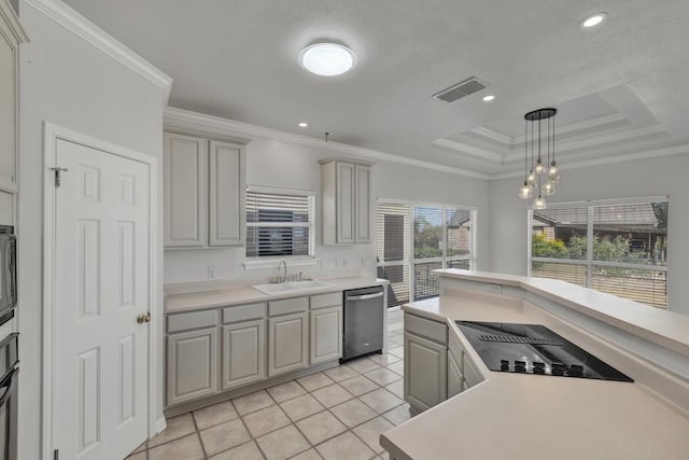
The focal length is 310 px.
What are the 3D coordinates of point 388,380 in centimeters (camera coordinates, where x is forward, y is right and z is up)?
(326, 45, -157)

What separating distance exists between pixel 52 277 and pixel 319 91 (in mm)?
2253

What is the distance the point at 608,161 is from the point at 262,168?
17.2 ft

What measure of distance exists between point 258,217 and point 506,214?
16.2ft

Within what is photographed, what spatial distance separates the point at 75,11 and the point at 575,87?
3.48 meters

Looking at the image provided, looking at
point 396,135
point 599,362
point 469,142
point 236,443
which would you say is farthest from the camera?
point 469,142

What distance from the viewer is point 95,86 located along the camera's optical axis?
6.33ft

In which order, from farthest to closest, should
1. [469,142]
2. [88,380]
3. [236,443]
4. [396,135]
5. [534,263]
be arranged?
[534,263] > [469,142] > [396,135] > [236,443] > [88,380]

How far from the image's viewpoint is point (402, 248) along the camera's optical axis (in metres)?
5.15

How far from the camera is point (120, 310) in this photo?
210 centimetres

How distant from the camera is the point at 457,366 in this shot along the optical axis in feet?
6.63

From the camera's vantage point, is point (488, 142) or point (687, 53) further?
point (488, 142)

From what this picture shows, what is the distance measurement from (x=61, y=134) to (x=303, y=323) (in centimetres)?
244

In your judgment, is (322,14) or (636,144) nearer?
(322,14)

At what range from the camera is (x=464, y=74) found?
2.41 meters

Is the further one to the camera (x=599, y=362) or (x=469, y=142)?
(x=469, y=142)

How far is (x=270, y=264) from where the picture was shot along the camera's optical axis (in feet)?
12.3

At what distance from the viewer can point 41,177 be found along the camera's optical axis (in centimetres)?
164

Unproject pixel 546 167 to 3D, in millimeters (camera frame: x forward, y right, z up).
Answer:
(5473, 3532, 1093)

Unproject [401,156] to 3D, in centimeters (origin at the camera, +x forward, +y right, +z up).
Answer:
(502, 91, 118)

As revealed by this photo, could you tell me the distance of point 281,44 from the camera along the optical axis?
2.05 meters

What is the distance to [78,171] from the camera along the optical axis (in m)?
1.83

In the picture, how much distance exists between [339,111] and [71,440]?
3156 millimetres
